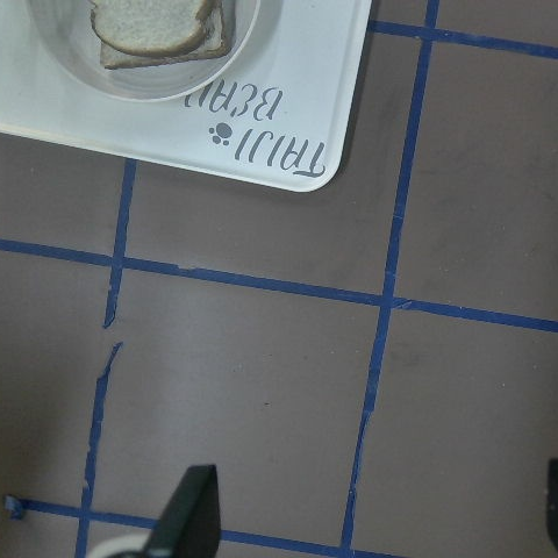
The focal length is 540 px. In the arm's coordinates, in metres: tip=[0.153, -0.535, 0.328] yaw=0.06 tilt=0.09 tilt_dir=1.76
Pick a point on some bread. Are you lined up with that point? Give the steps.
Bread: at (140, 28)
Going straight down, the gripper lands at: (358, 341)
Offset right in the image ≈ -0.176 m
Offset up in the image ≈ 0.266 m
Image right, in the arm's axes = (cos(yaw), sin(yaw)) = (cos(0.06), sin(0.06)) = (0.998, 0.060)
Image up, in the arm's axes = (-sin(yaw), cos(yaw)) = (-0.060, 0.998)
Move = offset right × image right + offset up × image up = -0.176 × (0.998, 0.060) + 0.266 × (-0.060, 0.998) = (-0.192, 0.255) m
New position = tip + move = (0.153, -0.535) + (-0.192, 0.255) = (-0.039, -0.280) m
Distance to move = √((-0.192)² + 0.255²) = 0.319 m
Lined up (within 0.02 m)? 0.319 ≥ 0.02, so no
